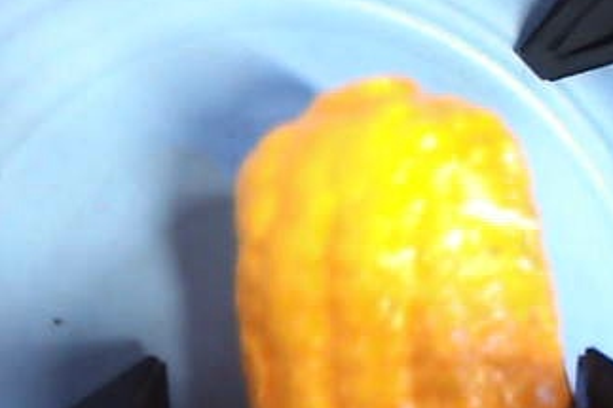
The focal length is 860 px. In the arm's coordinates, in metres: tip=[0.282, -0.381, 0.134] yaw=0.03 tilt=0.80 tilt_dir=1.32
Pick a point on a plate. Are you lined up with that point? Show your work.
Plate: at (25, 73)
Going straight down, the gripper lands at: (382, 377)
Gap right in the picture ≈ -0.056 m
Gap up in the picture ≈ 0.049 m
Picture right, in the arm's axes = (cos(yaw), sin(yaw)) = (cos(0.03), sin(0.03)) = (1.000, 0.030)
Picture up, in the arm's axes = (-sin(yaw), cos(yaw)) = (-0.030, 1.000)
Move = gap right × picture right + gap up × picture up = -0.056 × (1.000, 0.030) + 0.049 × (-0.030, 1.000) = (-0.057, 0.047) m
Target = tip + move = (0.282, -0.381) + (-0.057, 0.047) = (0.225, -0.334) m
Distance to move = √((-0.057)² + 0.047²) = 0.074 m
Lined up (within 0.02 m)? 0.074 ≥ 0.02, so no
